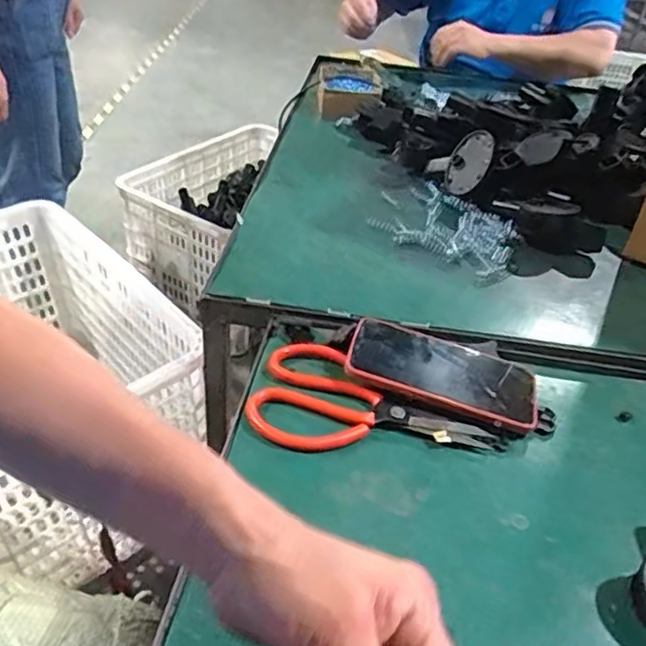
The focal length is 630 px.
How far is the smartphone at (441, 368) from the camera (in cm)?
53.8
